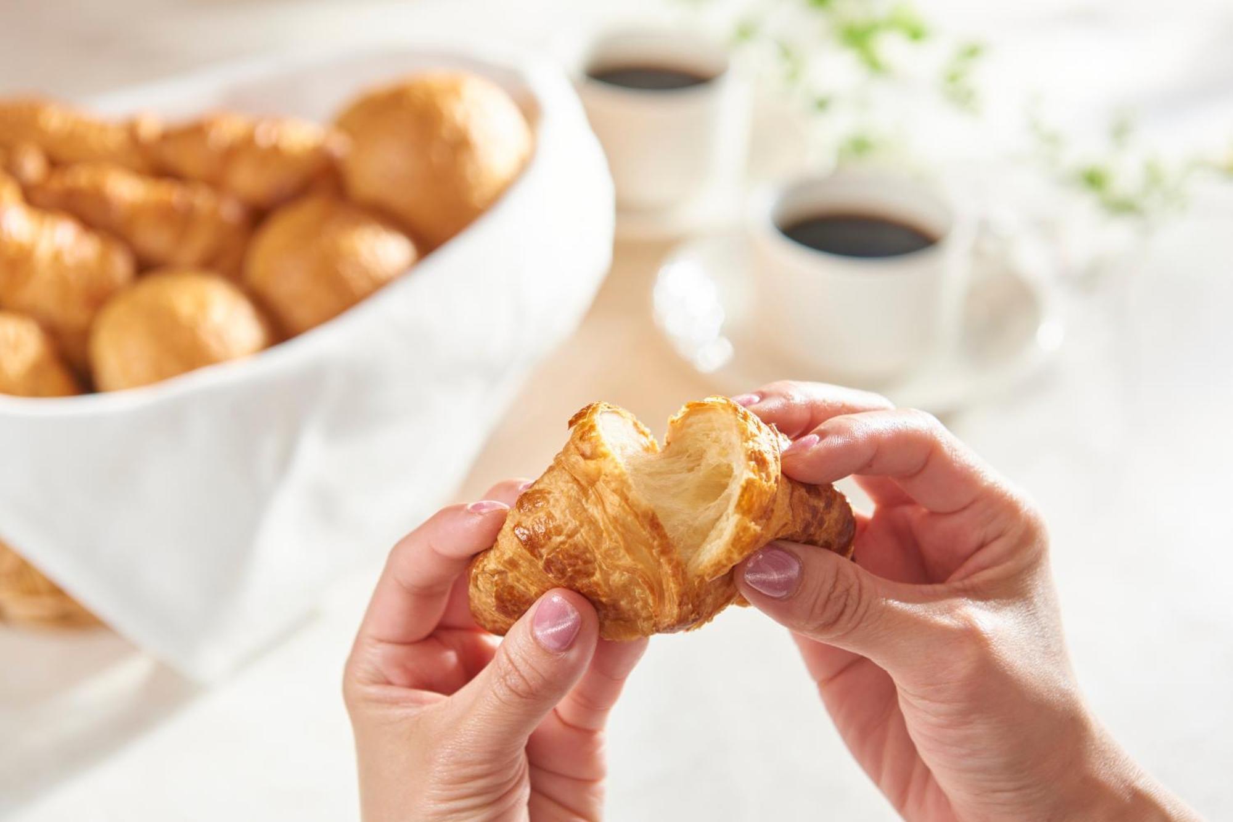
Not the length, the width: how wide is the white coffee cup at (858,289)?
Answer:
7.9cm
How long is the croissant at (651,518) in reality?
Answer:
8.6cm
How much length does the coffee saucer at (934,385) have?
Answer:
16.0cm
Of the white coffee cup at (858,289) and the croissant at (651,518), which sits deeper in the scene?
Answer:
The white coffee cup
